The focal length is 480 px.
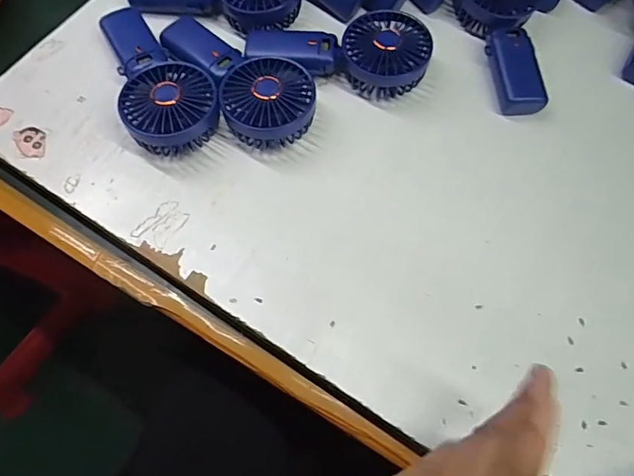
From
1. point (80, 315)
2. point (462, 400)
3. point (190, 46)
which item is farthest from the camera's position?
point (80, 315)

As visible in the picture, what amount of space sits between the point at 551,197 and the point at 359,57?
228 millimetres

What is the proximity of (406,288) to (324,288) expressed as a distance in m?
0.069

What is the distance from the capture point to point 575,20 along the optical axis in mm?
536

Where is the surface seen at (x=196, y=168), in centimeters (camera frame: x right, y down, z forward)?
(-11.4, -6.5, 44.1)

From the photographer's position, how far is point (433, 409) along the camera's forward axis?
0.374 metres

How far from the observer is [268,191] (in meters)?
0.434

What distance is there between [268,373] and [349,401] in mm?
70

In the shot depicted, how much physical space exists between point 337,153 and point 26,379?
0.919m

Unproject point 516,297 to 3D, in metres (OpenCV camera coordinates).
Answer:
(0.170, 0.050, 0.412)

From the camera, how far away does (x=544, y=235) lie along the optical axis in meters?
0.447

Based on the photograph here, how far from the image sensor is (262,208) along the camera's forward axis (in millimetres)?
426

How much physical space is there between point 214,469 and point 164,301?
0.221 metres

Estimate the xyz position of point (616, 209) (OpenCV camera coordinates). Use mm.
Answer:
(279, -27, 450)

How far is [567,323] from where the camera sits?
0.407 meters

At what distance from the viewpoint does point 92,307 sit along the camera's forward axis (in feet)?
3.401

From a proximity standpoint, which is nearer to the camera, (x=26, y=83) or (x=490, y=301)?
(x=490, y=301)

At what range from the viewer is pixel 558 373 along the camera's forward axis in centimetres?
39.5

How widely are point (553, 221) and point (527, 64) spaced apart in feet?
0.521

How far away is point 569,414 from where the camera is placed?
0.383 metres

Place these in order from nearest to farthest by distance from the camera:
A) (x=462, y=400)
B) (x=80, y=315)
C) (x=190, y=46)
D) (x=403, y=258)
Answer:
(x=462, y=400)
(x=403, y=258)
(x=190, y=46)
(x=80, y=315)

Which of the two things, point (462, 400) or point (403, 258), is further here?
point (403, 258)

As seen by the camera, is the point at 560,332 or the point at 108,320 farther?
the point at 108,320
